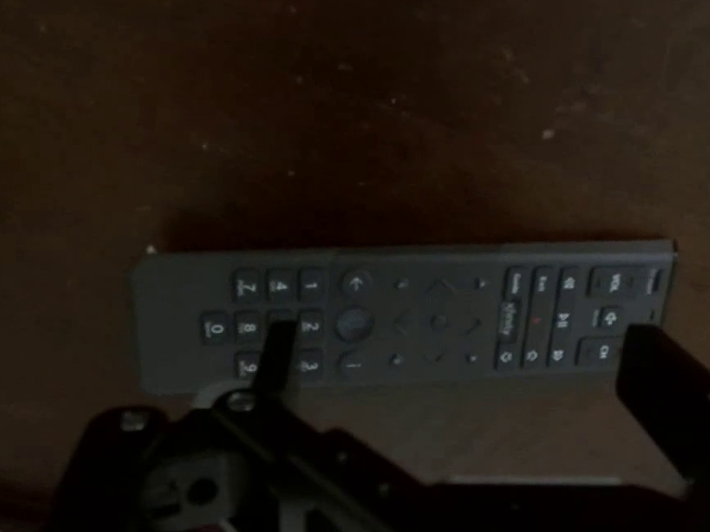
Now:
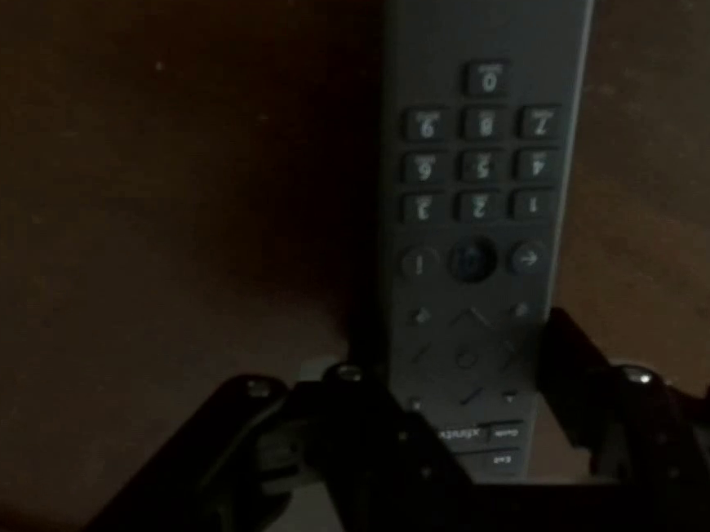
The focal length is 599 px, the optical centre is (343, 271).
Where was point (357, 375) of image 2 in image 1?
on the gripper
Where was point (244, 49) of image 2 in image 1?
[269, 122]
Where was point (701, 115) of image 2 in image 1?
[667, 116]
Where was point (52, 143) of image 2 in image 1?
[131, 216]
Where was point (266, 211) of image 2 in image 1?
[303, 247]
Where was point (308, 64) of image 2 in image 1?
[322, 126]
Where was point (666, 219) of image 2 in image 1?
[650, 208]
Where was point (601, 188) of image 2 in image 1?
[586, 191]
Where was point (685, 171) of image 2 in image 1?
[661, 166]
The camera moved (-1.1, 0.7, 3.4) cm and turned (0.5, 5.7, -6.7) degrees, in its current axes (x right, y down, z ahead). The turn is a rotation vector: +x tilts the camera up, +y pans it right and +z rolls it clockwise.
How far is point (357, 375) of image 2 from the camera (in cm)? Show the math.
In image 1: it moves with the camera, so can't triangulate
Depth by eye ≈ 12.4 cm
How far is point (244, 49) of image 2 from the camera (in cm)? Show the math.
In image 1: (269, 122)
Lens distortion: small
Without the rotation = (269, 122) rotated by (-0.5, -5.7, 6.7) degrees = (226, 114)
Disparity in y = 114 − 49 = 65 px
Pixels from centre = 114 − 271 = -157 px
Depth = (focal length × move down − pixels from centre × move ahead) / disparity = (599 × 0.7 − (-157) × 3.4) / 65 = (419.3 − (-533.8)) / 65 = 953.1 / 65 = 14.7 cm
